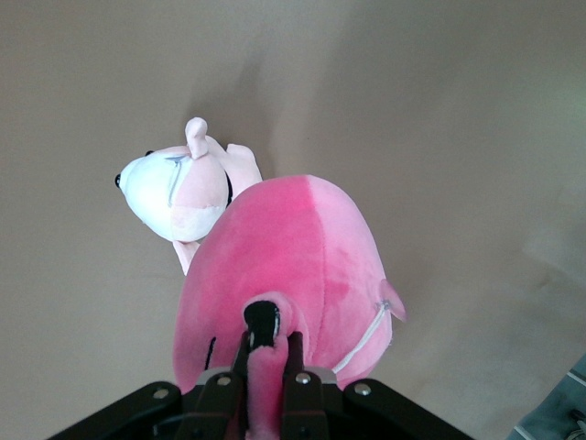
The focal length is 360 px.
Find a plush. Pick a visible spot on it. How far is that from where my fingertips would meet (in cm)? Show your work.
Where the fingertips would meet: at (271, 350), depth ≈ 16.4 cm
Plush: at (291, 247), depth ≈ 17.7 cm
Forward = object depth − fingertip depth = 17.7 − 16.4 = 1.3 cm
Right of the fingertips ≈ 0.9 cm
Down from the fingertips ≈ -4.7 cm
Straight-line distance = √(forward² + right² + down²) = √(1.3² + 0.9² + (-4.7)²) = 5.0 cm
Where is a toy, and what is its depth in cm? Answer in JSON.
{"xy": [178, 188], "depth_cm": 34.7}
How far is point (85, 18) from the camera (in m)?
0.439
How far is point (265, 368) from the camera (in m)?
0.120
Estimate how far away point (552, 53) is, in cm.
47.3
